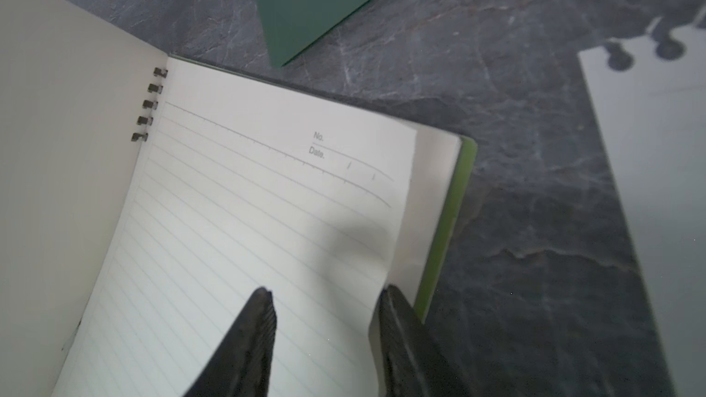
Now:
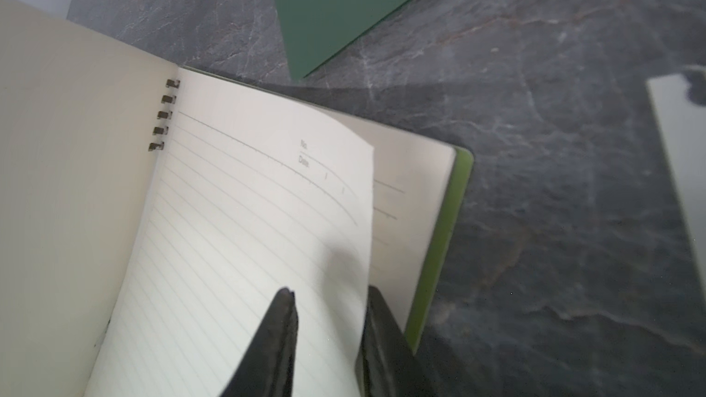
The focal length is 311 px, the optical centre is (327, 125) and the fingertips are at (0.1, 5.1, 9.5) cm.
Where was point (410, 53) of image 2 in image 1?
[383, 39]
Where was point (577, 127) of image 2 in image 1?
[525, 95]
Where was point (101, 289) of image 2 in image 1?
[75, 286]
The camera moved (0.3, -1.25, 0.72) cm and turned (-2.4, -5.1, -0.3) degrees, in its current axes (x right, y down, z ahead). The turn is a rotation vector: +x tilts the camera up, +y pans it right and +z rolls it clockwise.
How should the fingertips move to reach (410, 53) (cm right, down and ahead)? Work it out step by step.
In image 1: (383, 39)
Lens distortion: small
With the camera's turn undone = (383, 39) rotated by (2.4, 5.1, 0.3) degrees = (414, 23)
Disparity in y = 23 - 53 = -30 px
Pixels from centre = 23 - 125 = -102 px
Depth = (focal length · move down - pixels from centre · move ahead) / disparity = (311 · (-1.25) - (-102) · 0.72) / (-30) = (-388.75 - (-73.44)) / (-30) = -315.31 / (-30) = 10.5 cm
Right of the camera = (x - centre x) · depth / focal length = (410 - 327) · 10.5 / 311 = 2.8 cm
Down from the camera = (y - centre y) · depth / focal length = (53 - 125) · 10.5 / 311 = -2.4 cm
From the fingertips = (right, down, depth) - fingertips = (2.8, -2.4, 10.5) - (0.1, 5.1, 9.5) = (2.7, -7.5, 1.0) cm
Between the fingers? no
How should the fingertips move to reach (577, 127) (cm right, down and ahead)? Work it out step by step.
In image 1: (525, 95)
Lens distortion: small
With the camera's turn undone = (525, 95) rotated by (2.4, 5.1, 0.3) degrees = (568, 81)
Disparity in y = 81 - 127 = -46 px
Pixels from centre = 81 - 125 = -44 px
Depth = (focal length · move down - pixels from centre · move ahead) / disparity = (311 · (-1.25) - (-44) · 0.72) / (-46) = (-388.75 - (-31.68)) / (-46) = -357.07 / (-46) = 7.8 cm
Right of the camera = (x - centre x) · depth / focal length = (577 - 327) · 7.8 / 311 = 6.3 cm
Down from the camera = (y - centre y) · depth / focal length = (127 - 125) · 7.8 / 311 = 0.1 cm
From the fingertips = (right, down, depth) - fingertips = (6.3, 0.1, 7.8) - (0.1, 5.1, 9.5) = (6.2, -5.0, -1.7) cm
Between the fingers? no
